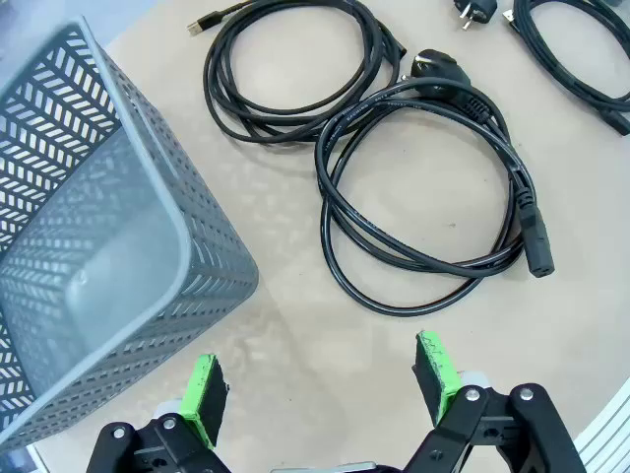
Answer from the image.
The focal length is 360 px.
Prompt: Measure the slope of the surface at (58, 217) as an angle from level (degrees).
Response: 1 deg

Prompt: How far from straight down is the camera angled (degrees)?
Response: 13 deg

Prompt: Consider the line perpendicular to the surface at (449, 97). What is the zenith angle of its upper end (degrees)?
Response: 77 deg

